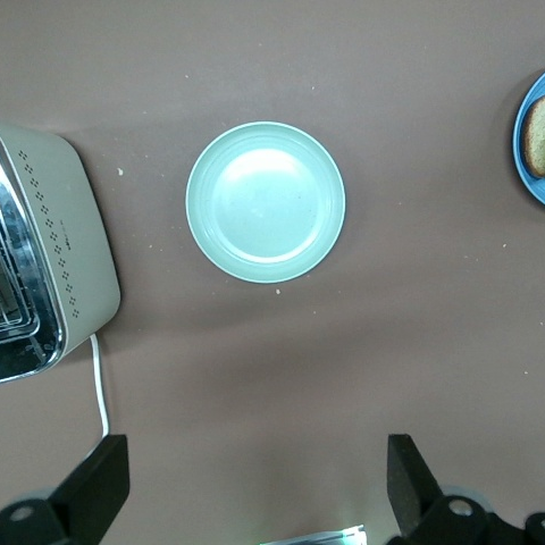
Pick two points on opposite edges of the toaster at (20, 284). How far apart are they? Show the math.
Actual size ≈ 24.3 cm
Opposite edges: (20, 127), (20, 376)
Apparent size = 376 − 127 = 249 px
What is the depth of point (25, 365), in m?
0.42
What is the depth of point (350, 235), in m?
0.59
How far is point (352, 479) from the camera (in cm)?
65.9
